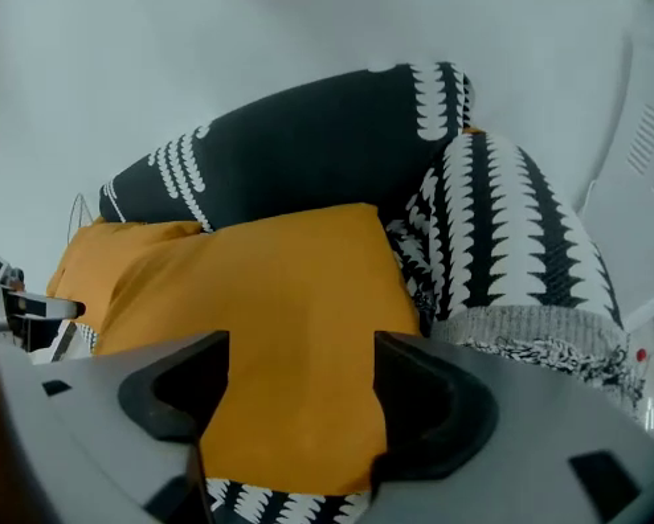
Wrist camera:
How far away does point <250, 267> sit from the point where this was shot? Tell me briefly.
Roughly 10.1in.
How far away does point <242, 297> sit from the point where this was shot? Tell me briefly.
Roughly 9.2in.
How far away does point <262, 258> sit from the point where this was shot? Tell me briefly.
Roughly 10.3in.
